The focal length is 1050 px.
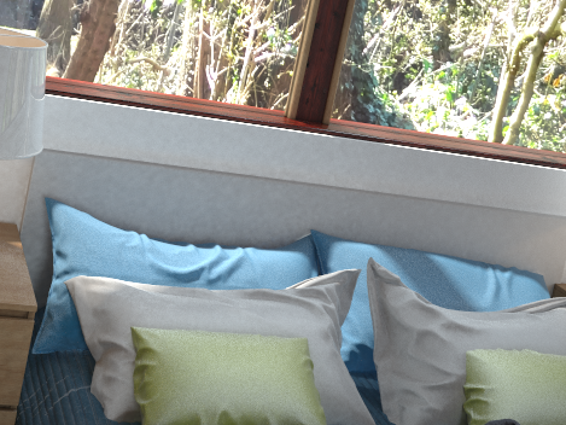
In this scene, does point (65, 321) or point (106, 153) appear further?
point (106, 153)

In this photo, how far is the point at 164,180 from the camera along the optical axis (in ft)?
10.6

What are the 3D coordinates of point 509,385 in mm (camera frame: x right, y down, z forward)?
(592, 440, 2938)

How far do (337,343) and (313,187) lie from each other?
0.59 metres

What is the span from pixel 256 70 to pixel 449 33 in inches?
27.5

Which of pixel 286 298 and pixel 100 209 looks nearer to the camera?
pixel 286 298

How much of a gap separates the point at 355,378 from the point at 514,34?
4.37ft

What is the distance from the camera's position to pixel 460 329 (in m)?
3.06

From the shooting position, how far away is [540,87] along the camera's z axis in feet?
12.4

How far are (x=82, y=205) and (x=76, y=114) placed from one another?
0.27m

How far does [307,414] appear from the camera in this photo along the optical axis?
2.66 metres

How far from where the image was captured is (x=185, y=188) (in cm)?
326

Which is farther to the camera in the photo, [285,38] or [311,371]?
[285,38]

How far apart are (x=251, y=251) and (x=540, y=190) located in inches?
44.0

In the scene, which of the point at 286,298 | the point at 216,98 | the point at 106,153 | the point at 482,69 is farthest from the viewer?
the point at 482,69

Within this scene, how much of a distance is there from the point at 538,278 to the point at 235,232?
1.06 metres

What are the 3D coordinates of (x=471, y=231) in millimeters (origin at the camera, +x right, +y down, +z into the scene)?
(629, 55, 3643)

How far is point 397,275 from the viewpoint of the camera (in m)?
3.13

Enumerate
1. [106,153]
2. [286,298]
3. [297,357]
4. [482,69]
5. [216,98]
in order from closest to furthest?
[297,357], [286,298], [106,153], [216,98], [482,69]

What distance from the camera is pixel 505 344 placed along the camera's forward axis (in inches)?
121

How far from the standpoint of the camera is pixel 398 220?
11.6 feet

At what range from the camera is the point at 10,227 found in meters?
3.10

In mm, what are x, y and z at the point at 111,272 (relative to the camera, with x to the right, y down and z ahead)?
(-470, 160, 2947)
